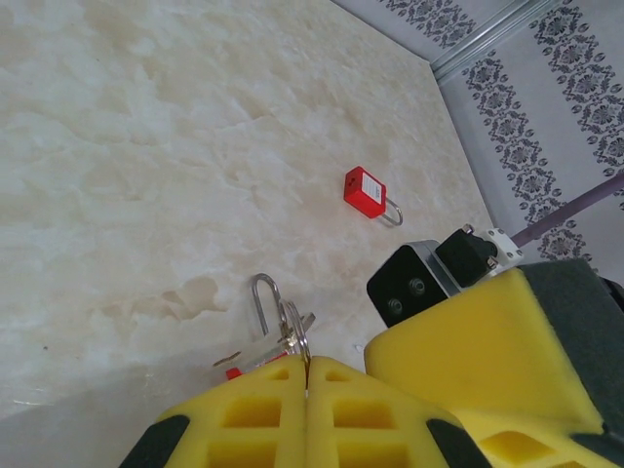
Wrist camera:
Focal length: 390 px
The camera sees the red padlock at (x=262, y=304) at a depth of 29.0 centimetres.
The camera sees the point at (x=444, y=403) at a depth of 7.2 centimetres.
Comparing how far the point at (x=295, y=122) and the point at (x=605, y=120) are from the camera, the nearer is the point at (x=295, y=122).
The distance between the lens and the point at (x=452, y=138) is 69.9 centimetres.
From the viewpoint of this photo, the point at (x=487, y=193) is 73.8 centimetres away.
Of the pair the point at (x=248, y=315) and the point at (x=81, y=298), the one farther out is the point at (x=248, y=315).
